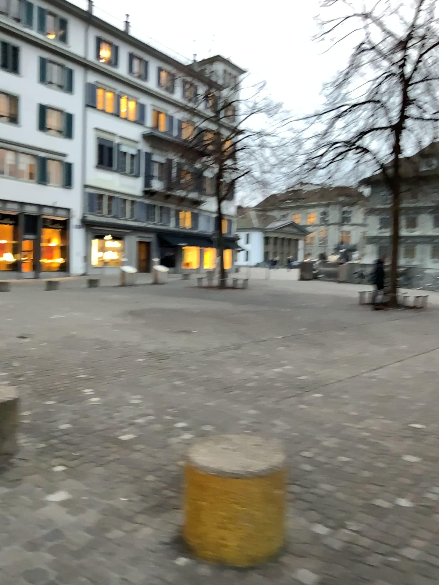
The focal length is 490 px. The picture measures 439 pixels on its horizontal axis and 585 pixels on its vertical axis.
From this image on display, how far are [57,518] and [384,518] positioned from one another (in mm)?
1703

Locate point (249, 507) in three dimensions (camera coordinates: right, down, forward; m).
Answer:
(0.13, 0.93, 2.05)

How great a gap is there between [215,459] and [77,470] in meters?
1.19

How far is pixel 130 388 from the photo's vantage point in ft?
16.0

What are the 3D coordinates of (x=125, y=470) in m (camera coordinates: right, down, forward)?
(-0.58, 1.16, 3.07)

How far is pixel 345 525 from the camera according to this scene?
250 centimetres

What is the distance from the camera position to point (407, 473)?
10.4 ft

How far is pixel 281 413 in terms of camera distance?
14.1 ft

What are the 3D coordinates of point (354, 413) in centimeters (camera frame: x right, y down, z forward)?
(121, 114, 435)

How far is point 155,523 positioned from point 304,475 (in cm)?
106

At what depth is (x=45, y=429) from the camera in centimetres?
369

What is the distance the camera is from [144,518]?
252 centimetres

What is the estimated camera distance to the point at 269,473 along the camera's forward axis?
6.94 feet

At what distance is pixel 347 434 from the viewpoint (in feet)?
12.6

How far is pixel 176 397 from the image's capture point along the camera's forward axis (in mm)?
4621
